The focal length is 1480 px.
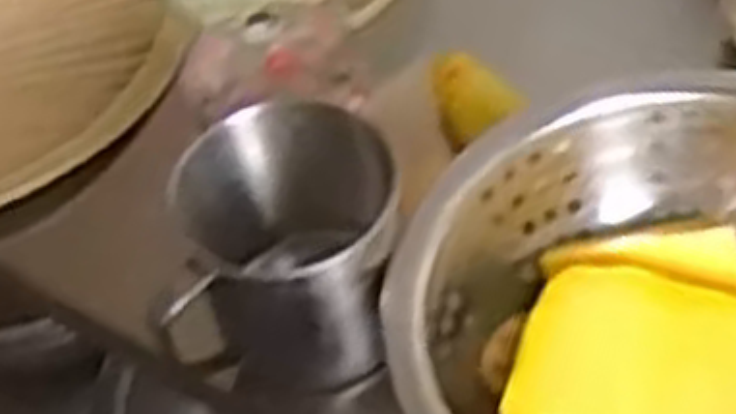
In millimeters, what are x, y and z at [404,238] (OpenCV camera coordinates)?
(17, 14, 673)

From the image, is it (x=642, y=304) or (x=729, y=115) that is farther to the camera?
(x=729, y=115)

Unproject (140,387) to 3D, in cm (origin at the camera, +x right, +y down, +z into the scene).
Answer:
(-16.5, 13.2, 109.7)

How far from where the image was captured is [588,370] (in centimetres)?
60.7

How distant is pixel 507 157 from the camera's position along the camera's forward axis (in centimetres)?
70.5

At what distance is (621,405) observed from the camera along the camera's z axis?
1.976 feet

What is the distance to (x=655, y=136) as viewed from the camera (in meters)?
0.714

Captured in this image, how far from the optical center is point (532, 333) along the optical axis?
0.620 metres

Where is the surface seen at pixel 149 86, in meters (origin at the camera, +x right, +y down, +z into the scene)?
(-0.122, -0.068, 0.846)

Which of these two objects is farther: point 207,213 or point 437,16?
point 437,16

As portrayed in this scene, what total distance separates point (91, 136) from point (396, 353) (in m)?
0.287

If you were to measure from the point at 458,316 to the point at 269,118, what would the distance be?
12.8 cm

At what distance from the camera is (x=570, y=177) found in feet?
2.379

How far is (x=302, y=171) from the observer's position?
2.376 feet

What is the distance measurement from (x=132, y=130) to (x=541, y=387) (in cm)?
33.4

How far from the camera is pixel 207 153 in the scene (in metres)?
0.702

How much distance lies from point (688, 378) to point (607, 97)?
0.590ft

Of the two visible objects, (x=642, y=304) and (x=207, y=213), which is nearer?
(x=642, y=304)

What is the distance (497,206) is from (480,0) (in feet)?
0.661

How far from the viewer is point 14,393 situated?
120.0 centimetres

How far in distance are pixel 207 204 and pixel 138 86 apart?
15.9 centimetres

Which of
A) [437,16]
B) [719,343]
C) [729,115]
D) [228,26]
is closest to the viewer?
[719,343]

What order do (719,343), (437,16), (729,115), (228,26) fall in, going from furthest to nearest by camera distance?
(437,16)
(228,26)
(729,115)
(719,343)
